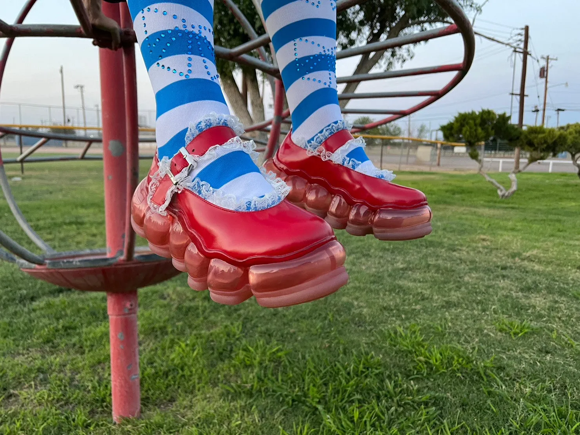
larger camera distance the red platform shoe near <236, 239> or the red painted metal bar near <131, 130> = the red painted metal bar
